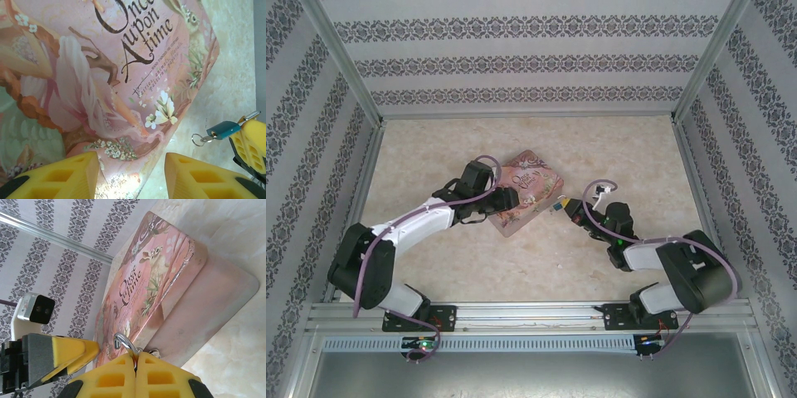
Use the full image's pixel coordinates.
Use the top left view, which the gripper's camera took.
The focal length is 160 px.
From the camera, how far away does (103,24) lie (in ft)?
0.346

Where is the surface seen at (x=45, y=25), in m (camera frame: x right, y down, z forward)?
(-0.045, -0.040, 0.085)

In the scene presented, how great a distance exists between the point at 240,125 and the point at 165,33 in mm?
128

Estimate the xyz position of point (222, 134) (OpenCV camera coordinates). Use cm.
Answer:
(9.9, 3.6, 17.4)

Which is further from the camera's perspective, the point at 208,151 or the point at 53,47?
the point at 208,151

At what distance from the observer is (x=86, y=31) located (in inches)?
3.89

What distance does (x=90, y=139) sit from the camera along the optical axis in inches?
3.97

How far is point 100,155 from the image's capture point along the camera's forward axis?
10.5 centimetres

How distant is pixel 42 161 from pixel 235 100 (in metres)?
0.483

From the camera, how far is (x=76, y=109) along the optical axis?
0.095 meters

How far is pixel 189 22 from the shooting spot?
16.0 cm

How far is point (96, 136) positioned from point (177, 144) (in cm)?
21.8

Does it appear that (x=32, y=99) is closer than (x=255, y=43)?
Yes

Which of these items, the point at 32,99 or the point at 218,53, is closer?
the point at 32,99

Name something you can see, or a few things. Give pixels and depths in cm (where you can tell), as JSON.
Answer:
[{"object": "key", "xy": [206, 138]}, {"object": "padlock", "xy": [224, 129], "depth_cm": 17.6}]

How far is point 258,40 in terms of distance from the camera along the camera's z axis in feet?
1.848

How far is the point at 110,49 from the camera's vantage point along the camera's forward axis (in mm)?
109

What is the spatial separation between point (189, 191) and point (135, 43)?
0.100 m
